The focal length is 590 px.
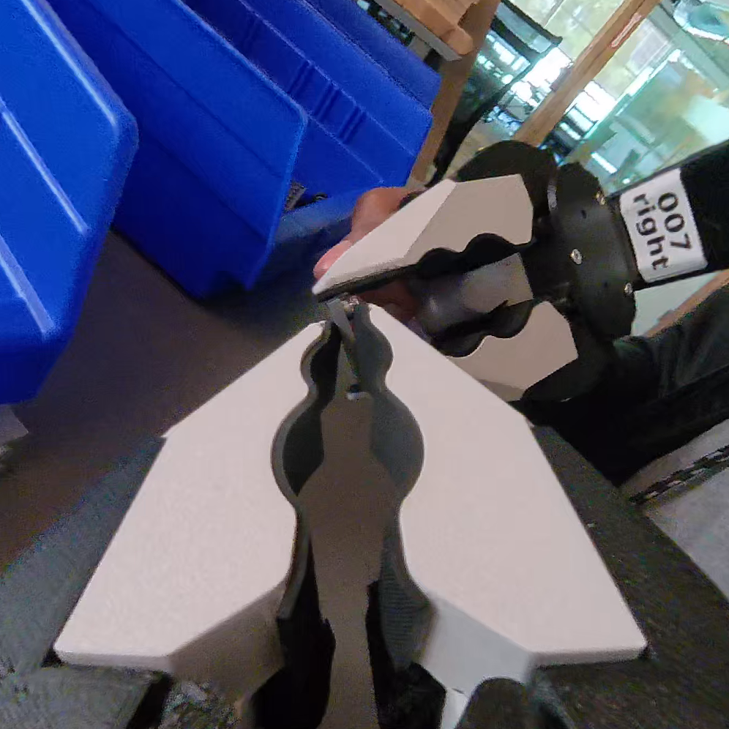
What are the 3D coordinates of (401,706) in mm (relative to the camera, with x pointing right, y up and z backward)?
(11, -109, -184)

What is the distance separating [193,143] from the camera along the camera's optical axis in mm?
239

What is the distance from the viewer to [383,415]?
109mm

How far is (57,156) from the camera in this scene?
0.140m

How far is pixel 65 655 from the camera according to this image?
0.062 meters

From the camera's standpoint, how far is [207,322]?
0.272 metres

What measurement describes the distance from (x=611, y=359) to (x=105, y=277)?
21.2 centimetres

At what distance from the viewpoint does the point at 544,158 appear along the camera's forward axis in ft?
0.769

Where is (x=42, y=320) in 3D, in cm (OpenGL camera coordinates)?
(-8.0, 1.0, -14.3)

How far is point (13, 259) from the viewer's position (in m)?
0.150

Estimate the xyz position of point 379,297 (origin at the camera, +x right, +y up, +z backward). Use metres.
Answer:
(0.006, 0.028, -0.252)

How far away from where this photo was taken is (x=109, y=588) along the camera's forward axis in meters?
0.069

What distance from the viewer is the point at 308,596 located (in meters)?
0.197

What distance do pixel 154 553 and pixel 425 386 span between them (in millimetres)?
54
